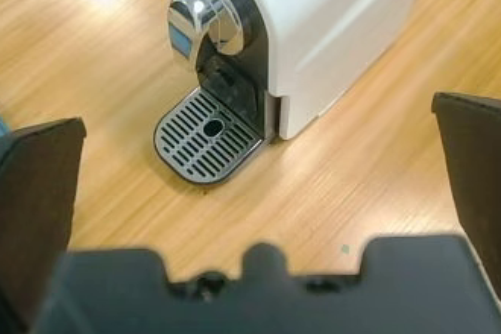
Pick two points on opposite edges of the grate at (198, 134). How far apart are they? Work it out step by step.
Real span ~ 8.2 cm
Edges: (173, 109), (234, 170)
Apparent span = sqrt((234 - 173)**2 + (170 - 109)**2) = 86 px
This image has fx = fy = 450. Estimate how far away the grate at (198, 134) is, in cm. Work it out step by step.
Distance = focal length * real span / apparent span = 450 * 8.2 / 86 = 42.9 cm
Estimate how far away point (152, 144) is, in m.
0.43
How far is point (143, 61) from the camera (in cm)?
46.5
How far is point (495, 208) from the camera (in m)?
0.09
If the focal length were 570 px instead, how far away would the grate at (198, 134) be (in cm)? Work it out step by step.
Distance = focal length * real span / apparent span = 570 * 8.2 / 86 = 54.3 cm
